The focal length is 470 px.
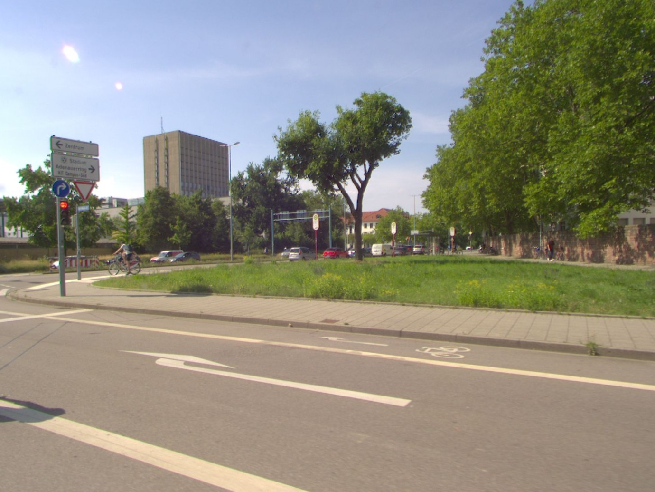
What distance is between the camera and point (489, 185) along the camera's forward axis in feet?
129

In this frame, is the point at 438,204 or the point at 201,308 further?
the point at 438,204

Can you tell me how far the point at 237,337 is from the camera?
8.47 m

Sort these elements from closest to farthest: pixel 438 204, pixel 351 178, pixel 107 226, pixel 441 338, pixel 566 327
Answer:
1. pixel 441 338
2. pixel 566 327
3. pixel 351 178
4. pixel 438 204
5. pixel 107 226

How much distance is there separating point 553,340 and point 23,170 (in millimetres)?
61181

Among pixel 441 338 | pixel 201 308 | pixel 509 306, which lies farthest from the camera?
pixel 201 308

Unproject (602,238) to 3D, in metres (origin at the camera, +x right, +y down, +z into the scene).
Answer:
(18.35, -0.46, 33.10)

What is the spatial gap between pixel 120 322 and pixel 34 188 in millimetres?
53663

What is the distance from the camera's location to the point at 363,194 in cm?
3051

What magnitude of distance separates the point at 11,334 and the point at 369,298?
8250mm

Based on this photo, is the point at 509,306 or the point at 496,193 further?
the point at 496,193

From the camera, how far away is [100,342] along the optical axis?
7821 mm

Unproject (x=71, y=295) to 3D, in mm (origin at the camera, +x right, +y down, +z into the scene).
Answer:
(-8629, 1609, 15006)

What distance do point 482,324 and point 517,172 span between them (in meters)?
34.0

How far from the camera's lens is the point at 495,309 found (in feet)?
35.9

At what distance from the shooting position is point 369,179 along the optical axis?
30.0 meters

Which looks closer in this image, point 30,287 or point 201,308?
point 201,308

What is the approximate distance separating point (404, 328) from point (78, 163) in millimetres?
12745

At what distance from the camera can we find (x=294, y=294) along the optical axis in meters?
13.5

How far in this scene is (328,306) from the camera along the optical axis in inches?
473

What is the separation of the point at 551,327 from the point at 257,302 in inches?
284

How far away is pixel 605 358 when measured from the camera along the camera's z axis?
7.31 metres

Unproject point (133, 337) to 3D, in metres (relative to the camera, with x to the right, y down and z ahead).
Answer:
(-3.64, 1.64, 8.43)
